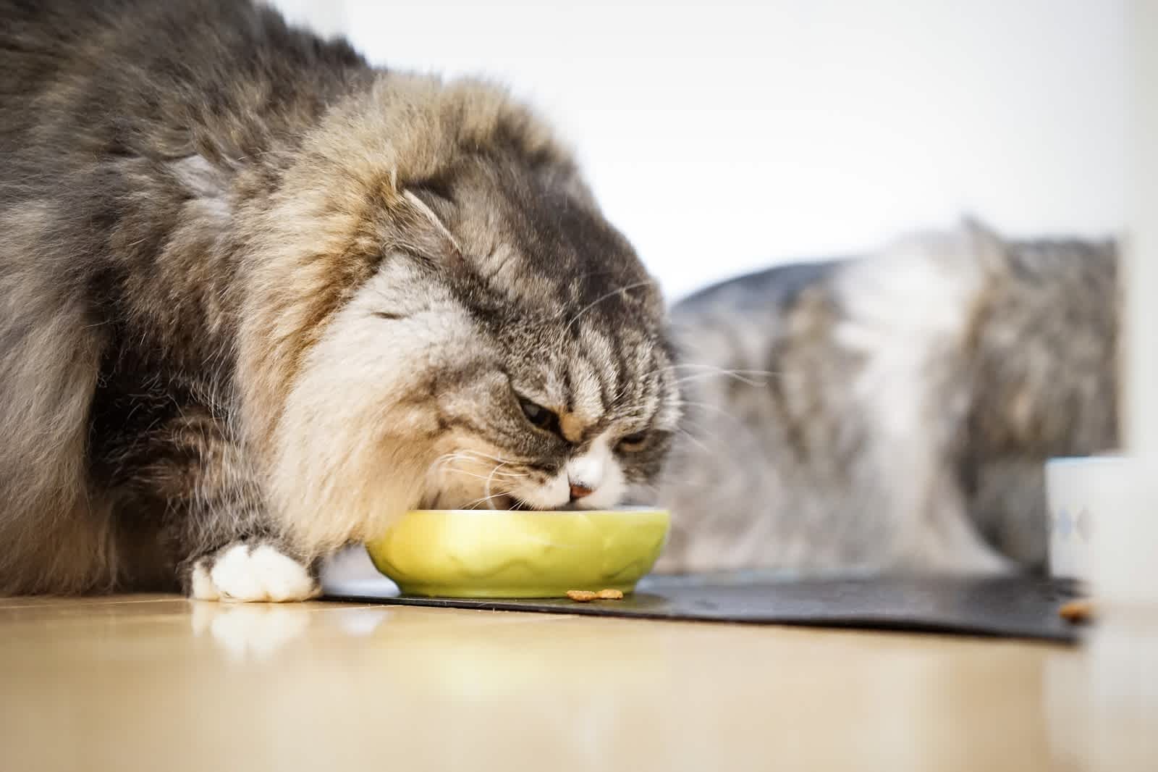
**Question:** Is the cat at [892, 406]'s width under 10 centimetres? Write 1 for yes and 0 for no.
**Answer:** 0

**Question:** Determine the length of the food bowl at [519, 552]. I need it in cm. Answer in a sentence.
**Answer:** At its longest, the food bowl at [519, 552] measures roughly 14.2 centimetres.

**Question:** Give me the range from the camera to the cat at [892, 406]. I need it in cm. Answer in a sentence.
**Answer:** Seen from the camera, the cat at [892, 406] lies at a depth of 101.2 centimetres.

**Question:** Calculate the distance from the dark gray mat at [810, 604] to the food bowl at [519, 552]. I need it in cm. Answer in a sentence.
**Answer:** The actual distance between the dark gray mat at [810, 604] and the food bowl at [519, 552] is close to 14.1 centimetres.

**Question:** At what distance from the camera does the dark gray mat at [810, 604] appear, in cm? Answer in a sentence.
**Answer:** The camera sees the dark gray mat at [810, 604] at a depth of 70.8 centimetres.

